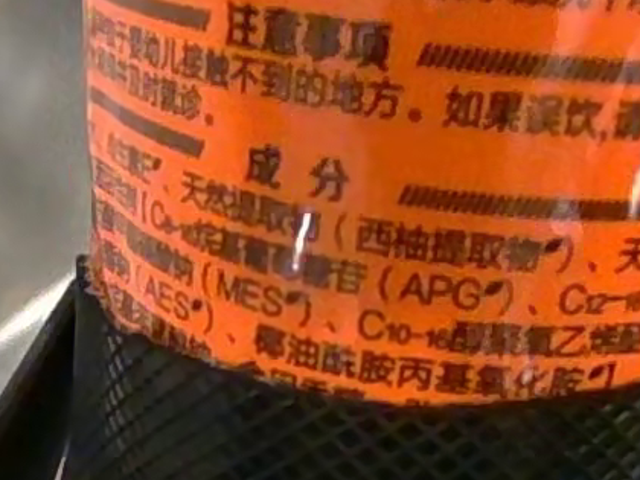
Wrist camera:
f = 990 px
What depth would a depth sensor at the camera report for the spot at x=46, y=220?
Answer:
Roughly 540 millimeters
Check: the spot at x=32, y=156 nearer than 1000 millimeters to camera?
Answer:
Yes
Does the camera see the spot at x=38, y=92 at a greater distance than the spot at x=322, y=360?
Answer:
Yes
Work out how far the spot at x=547, y=425 is from the camera's viewpoint.
Answer:
Roughly 66 millimeters
What's the depth to the spot at x=524, y=272?
Answer:
Roughly 62 millimeters
The spot at x=424, y=435 is how far from the camera?
Answer:
Roughly 65 millimeters
